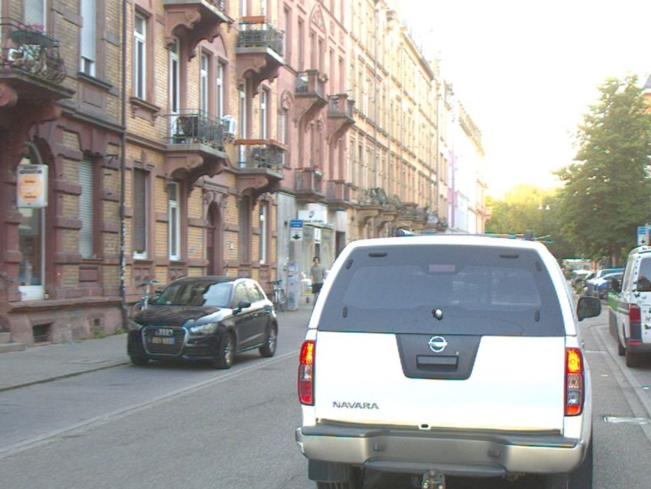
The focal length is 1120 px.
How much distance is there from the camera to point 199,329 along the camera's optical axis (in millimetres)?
17884

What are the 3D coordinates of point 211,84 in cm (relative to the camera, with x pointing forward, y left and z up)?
(3298, 335, 444)

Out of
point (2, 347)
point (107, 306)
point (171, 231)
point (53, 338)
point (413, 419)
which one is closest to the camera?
point (413, 419)

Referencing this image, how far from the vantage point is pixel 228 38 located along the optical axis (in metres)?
34.4

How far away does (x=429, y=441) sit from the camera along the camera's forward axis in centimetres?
652

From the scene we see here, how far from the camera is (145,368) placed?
17.6 meters

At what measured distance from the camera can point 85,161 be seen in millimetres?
24686

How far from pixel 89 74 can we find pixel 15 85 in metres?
5.01

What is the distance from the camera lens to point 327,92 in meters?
48.9

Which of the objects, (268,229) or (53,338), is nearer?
(53,338)

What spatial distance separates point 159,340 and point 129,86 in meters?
10.2

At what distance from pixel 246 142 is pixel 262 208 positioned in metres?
3.66

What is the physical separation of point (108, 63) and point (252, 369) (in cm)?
1001

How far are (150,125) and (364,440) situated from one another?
73.1ft

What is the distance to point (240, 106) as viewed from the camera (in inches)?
1413

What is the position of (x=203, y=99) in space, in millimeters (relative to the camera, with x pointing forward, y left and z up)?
(32502, 3517, 3988)

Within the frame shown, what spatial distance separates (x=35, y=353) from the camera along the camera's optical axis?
63.3 feet

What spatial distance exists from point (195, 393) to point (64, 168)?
373 inches

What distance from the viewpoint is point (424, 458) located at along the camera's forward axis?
6.52 meters

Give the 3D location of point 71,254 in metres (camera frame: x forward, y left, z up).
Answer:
(23.14, 5.25, -0.20)

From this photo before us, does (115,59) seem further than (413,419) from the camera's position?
Yes

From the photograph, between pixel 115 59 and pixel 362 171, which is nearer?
pixel 115 59

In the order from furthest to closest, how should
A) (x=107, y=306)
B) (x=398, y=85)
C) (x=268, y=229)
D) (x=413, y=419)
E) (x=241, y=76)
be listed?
1. (x=398, y=85)
2. (x=268, y=229)
3. (x=241, y=76)
4. (x=107, y=306)
5. (x=413, y=419)
